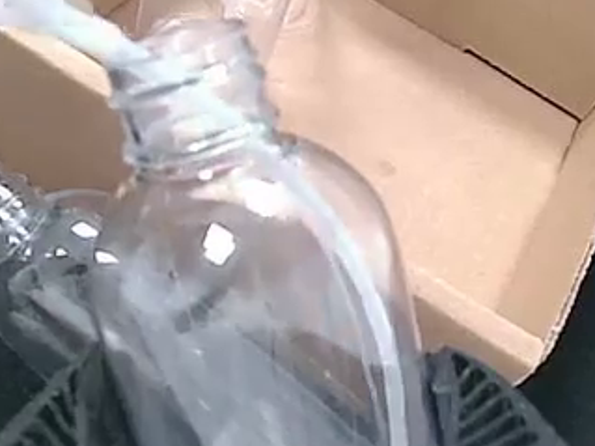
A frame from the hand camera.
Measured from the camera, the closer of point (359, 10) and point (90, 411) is point (90, 411).
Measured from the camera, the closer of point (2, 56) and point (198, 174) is point (198, 174).
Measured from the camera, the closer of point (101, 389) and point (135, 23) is point (101, 389).
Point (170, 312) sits five inches from the camera.
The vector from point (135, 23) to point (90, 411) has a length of six inches.
